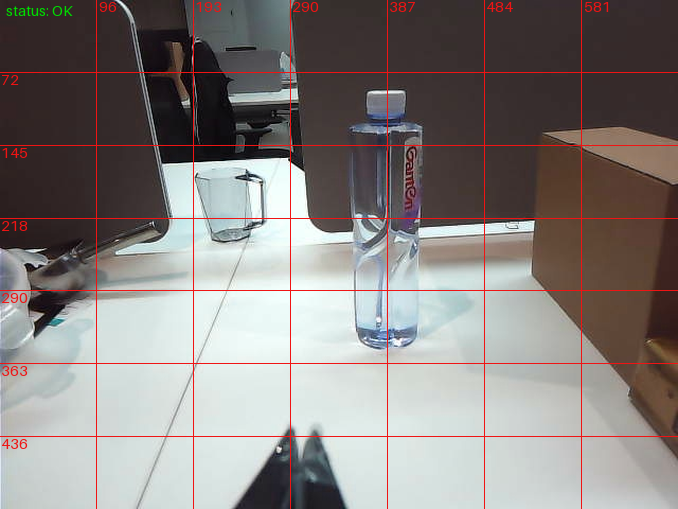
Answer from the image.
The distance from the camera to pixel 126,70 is 24.4 inches.
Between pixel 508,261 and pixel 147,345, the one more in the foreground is pixel 147,345.
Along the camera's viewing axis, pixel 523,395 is 15.5 inches out.
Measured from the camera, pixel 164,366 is 18.0 inches away.
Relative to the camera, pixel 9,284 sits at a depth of 17.3 inches.
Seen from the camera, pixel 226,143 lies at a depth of 118.2 inches.
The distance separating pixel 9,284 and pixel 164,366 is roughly 6.2 inches.
